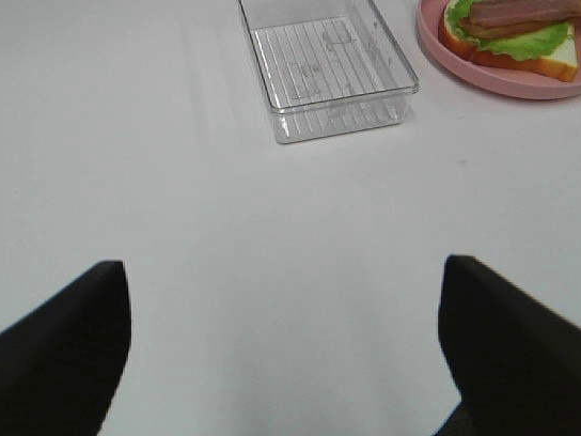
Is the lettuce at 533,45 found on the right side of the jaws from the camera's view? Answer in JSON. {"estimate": true}
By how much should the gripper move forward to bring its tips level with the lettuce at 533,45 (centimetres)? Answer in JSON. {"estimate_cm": 34.4}
